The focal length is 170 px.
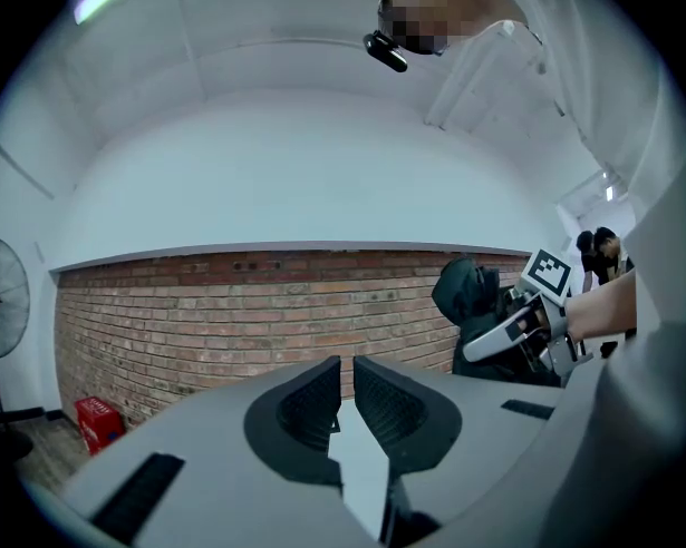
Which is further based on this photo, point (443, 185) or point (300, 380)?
point (443, 185)

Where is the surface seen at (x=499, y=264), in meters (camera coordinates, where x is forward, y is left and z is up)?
(1.030, -1.209, 0.075)

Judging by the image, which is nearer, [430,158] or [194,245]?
[194,245]

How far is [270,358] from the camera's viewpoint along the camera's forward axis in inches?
24.76

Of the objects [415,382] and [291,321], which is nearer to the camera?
[415,382]

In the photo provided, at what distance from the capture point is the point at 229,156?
2.286 ft

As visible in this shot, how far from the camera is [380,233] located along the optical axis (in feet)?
2.37

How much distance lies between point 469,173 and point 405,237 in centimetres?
102.9

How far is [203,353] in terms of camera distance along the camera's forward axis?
574mm

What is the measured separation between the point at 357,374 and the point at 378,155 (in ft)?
3.65

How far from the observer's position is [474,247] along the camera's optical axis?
85.4 cm

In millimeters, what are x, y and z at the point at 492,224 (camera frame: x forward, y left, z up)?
(944, -1064, 356)

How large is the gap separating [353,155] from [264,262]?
74.6 cm

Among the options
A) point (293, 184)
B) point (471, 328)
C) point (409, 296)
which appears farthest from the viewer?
point (409, 296)

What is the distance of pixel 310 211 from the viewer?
687 millimetres

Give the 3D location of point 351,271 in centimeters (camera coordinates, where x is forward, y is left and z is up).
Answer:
(79.9, -4.3, 1.3)

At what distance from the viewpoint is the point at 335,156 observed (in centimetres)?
80.6

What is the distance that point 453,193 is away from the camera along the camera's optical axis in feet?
3.02

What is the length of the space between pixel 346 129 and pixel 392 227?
0.77 meters

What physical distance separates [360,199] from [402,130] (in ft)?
2.89

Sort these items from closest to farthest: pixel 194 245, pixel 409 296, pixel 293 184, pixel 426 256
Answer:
pixel 194 245, pixel 293 184, pixel 409 296, pixel 426 256

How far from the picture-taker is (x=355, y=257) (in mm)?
822
